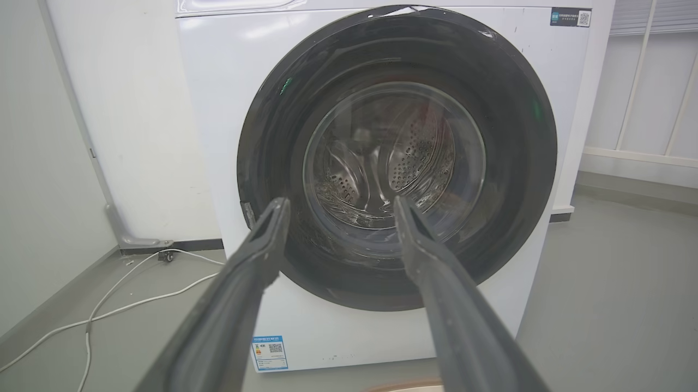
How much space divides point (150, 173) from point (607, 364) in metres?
1.507

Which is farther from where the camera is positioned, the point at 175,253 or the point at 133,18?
the point at 175,253

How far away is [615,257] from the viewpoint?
3.062ft

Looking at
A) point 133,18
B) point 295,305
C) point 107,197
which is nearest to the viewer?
point 295,305

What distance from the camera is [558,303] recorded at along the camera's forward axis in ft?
2.552

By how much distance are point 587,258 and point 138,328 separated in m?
1.536

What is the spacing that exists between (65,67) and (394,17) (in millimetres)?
1150

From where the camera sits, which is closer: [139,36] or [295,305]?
[295,305]

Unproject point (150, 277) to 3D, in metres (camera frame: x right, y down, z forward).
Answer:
(-0.745, 0.335, 0.999)

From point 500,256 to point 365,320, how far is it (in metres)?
0.297

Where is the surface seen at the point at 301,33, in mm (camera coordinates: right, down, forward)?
(-63, -219, 370)

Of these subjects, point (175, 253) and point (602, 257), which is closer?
point (602, 257)

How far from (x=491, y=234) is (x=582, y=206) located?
127.2 centimetres

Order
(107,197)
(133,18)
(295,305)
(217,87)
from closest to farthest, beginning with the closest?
(217,87), (295,305), (133,18), (107,197)

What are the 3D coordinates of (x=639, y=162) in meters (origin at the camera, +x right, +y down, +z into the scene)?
(1.646, -0.154, 1.408)

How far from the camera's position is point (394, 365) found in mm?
626

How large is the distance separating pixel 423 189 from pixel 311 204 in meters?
0.221

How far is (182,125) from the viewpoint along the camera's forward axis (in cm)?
94.3

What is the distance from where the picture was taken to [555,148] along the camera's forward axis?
1.286 ft

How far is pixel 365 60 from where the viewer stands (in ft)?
1.183

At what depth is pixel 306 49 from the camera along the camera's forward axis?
350 millimetres

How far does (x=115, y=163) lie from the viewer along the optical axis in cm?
98.2

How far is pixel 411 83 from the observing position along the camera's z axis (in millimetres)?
392
